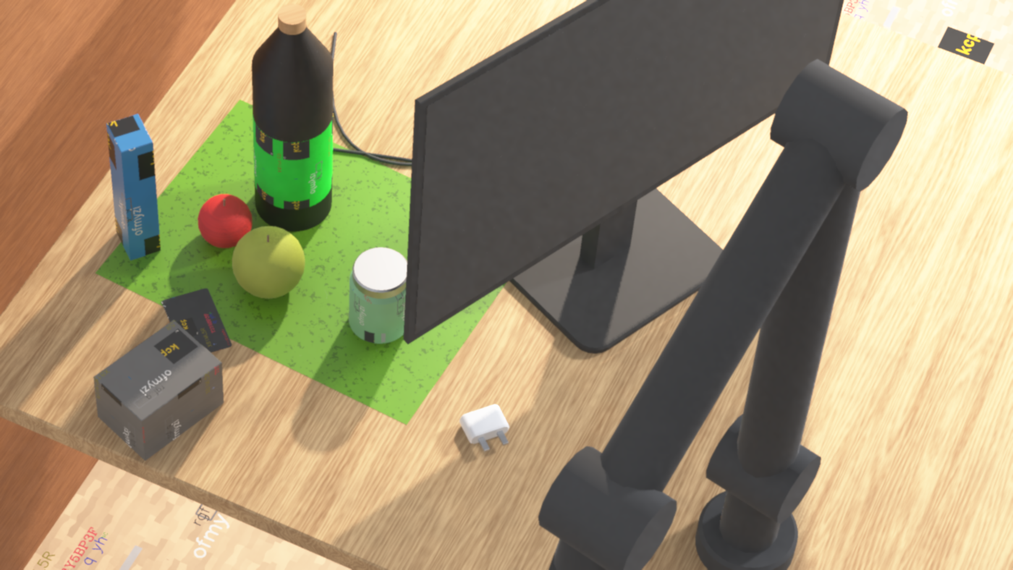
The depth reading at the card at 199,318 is 2.92 m.
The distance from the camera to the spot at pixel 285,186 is 2.94 m.
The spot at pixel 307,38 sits 2.80 m from the camera.
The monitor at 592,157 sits 2.78 m from the camera.
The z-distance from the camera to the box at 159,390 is 2.76 m.
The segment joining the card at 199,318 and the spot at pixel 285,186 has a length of 0.17 m.
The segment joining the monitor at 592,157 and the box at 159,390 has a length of 0.52 m.
